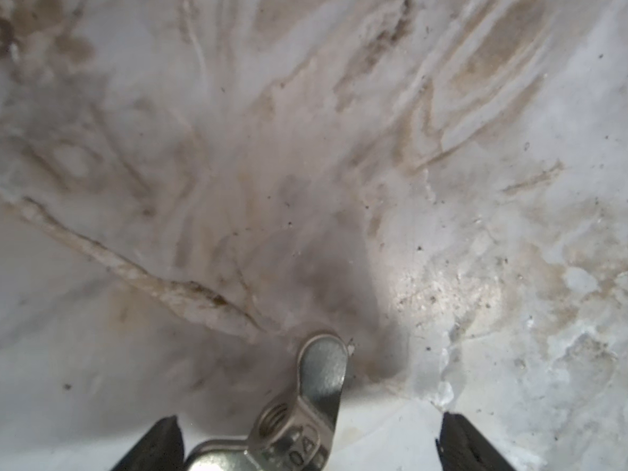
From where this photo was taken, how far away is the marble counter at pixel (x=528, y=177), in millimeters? 103 mm
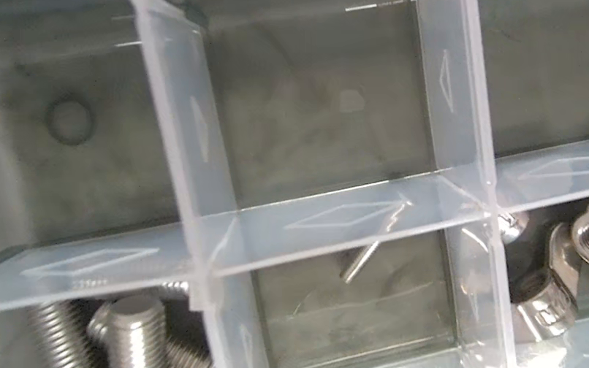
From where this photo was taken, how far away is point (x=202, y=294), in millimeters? 129 mm
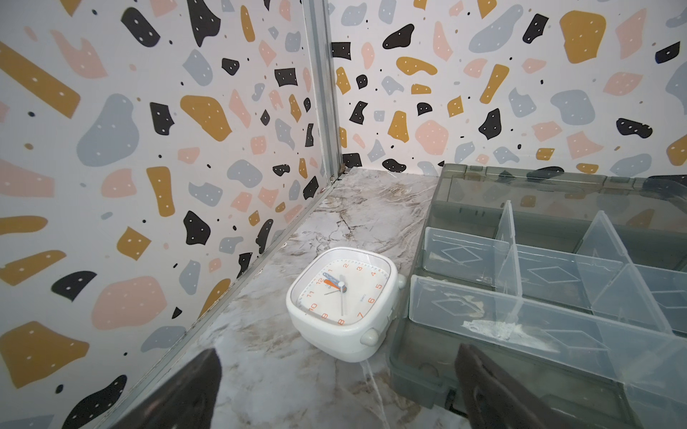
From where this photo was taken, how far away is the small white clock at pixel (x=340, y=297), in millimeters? 217 mm
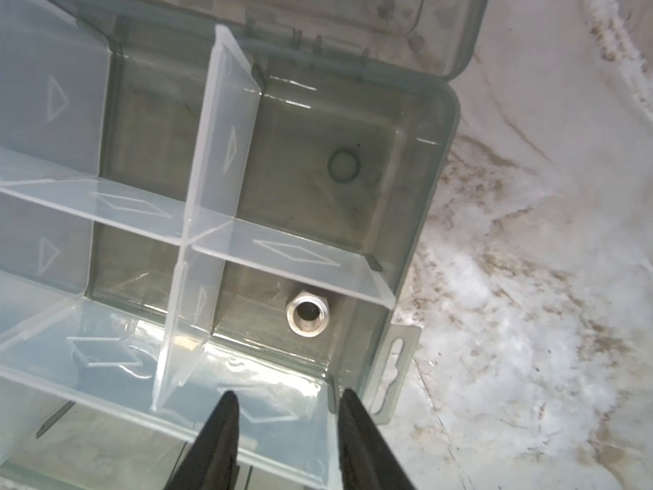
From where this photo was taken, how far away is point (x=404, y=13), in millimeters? 136 mm
